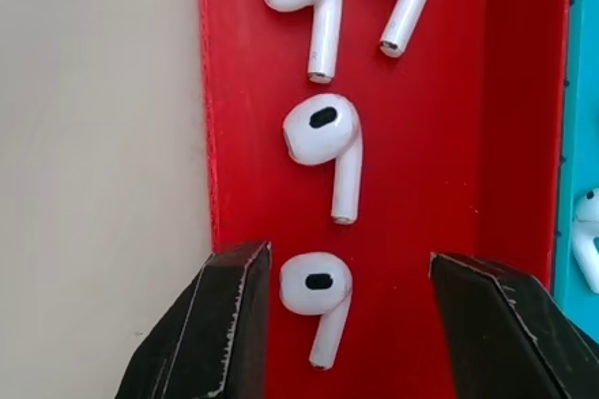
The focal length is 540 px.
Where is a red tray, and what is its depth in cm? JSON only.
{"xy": [459, 115], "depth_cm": 13.1}
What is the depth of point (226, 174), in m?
0.12
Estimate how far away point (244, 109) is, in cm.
11.9
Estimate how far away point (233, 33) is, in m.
0.12
